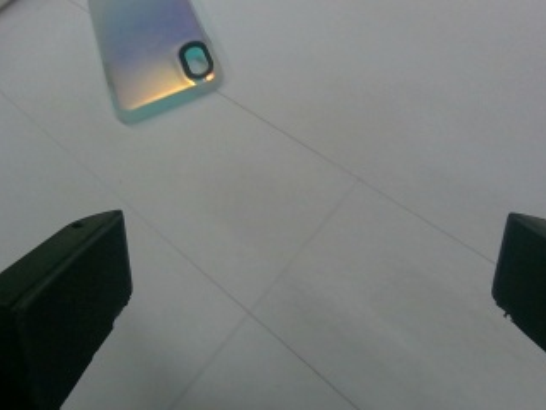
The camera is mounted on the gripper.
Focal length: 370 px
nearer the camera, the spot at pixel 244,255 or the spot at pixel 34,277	the spot at pixel 34,277
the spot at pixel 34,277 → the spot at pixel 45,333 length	1.0 cm
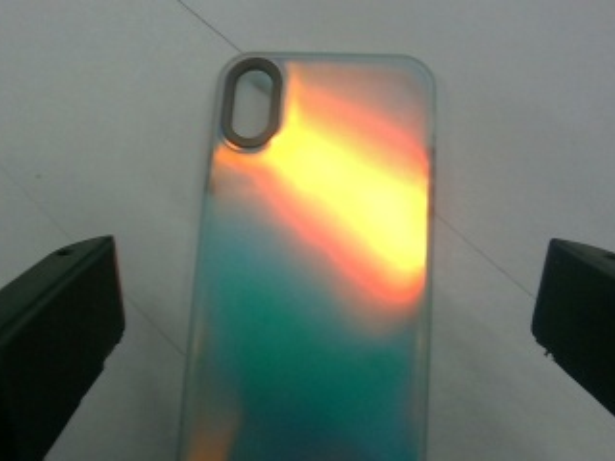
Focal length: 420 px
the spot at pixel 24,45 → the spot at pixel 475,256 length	18.5 cm
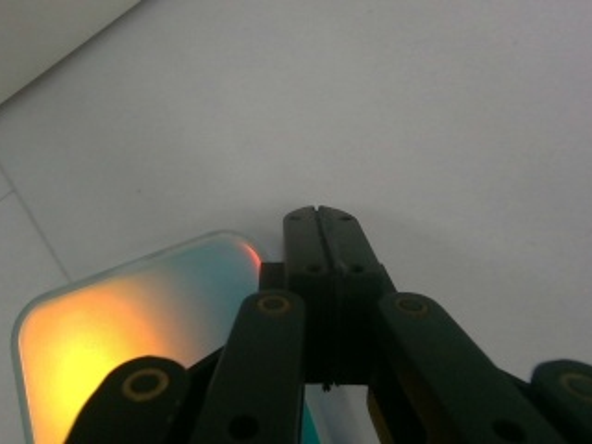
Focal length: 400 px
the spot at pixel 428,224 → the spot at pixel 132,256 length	8.5 cm
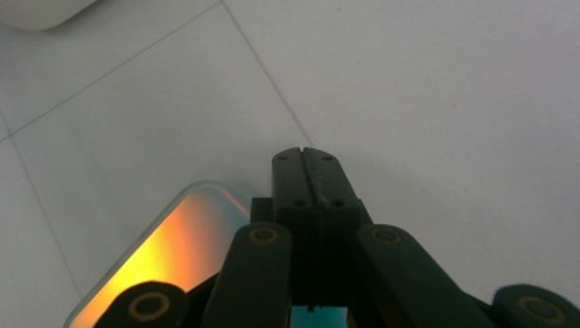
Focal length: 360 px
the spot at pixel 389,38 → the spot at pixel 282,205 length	7.4 cm
